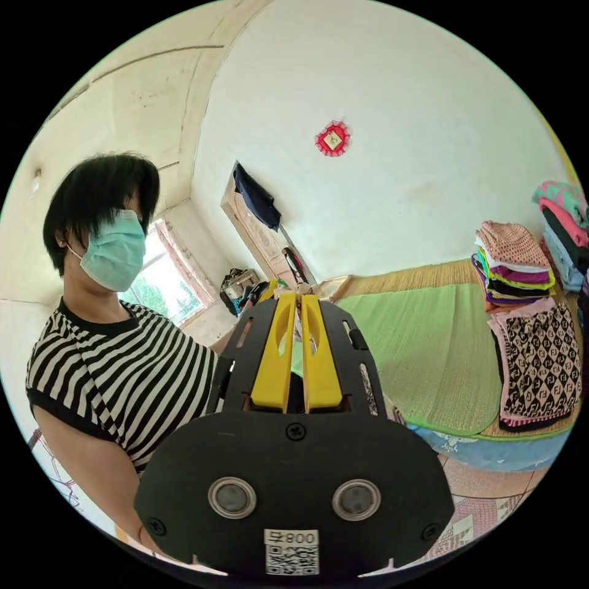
Find the depth of the surface at (295, 168). Use meters. Answer: Close to 1.34 m.
For this image, determine the depth of the surface at (346, 375). Use meters. Answer: 0.07 m.
Now find how far the surface at (205, 210) is from the surface at (243, 272). Use meters. Answer: Around 1.83 m.
Estimate the distance from the camera to the surface at (228, 230). Use meters. Answer: Approximately 3.24 m.
